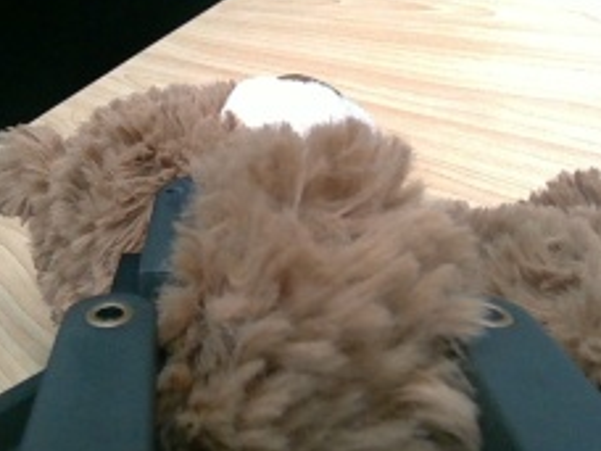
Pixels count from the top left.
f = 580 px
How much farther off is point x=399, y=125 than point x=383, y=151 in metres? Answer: About 0.252 m.
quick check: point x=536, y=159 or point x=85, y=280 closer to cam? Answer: Point x=85, y=280.
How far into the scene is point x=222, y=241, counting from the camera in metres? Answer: About 0.077 m.
